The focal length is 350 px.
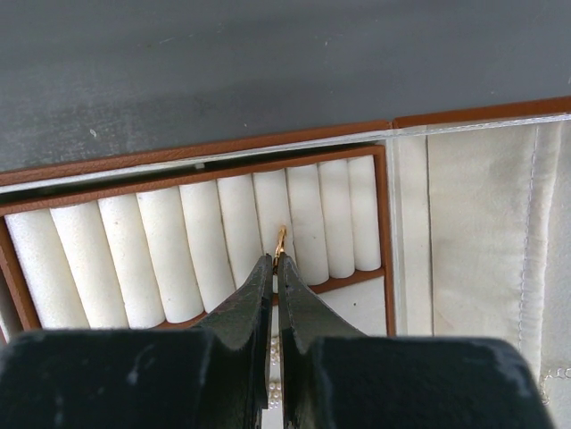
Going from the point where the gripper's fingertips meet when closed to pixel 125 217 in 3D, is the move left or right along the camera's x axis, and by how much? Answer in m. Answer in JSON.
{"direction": "left", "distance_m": 0.057}

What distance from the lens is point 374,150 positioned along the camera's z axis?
154 mm

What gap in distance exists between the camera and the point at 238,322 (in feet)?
0.266

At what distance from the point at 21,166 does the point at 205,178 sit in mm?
106

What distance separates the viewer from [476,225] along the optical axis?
15.1cm

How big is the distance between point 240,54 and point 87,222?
0.118 m

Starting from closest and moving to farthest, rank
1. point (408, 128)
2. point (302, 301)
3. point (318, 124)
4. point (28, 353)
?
point (28, 353) < point (302, 301) < point (408, 128) < point (318, 124)

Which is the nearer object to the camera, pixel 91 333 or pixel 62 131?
pixel 91 333

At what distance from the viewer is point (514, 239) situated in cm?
13.9

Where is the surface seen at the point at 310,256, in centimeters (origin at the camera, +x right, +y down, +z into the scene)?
(1.1, 1.7, 15.8)

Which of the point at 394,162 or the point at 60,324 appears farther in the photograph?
the point at 394,162

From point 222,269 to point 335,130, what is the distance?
0.076 meters

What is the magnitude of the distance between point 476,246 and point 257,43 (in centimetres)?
15.1

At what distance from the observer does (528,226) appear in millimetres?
133

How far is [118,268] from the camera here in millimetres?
136

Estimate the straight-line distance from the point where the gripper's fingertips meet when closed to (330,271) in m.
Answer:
0.030

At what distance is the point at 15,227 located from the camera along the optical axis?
12.3 cm

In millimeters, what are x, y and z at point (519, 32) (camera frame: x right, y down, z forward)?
(158, -125, 234)

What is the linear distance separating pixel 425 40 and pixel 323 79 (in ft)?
0.239

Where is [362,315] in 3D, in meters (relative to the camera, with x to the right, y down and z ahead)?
(0.038, 0.048, 0.171)

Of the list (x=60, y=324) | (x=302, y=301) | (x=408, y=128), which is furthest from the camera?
(x=408, y=128)

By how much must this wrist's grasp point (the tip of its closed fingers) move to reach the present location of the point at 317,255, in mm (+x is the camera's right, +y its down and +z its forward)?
(18, -3, 10)

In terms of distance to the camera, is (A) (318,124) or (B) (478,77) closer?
(A) (318,124)

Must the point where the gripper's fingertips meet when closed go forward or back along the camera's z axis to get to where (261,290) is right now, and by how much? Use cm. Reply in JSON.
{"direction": "back", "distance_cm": 4.5}

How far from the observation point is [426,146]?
164 millimetres

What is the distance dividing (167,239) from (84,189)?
0.115 feet

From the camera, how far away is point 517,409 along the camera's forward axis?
0.030 metres
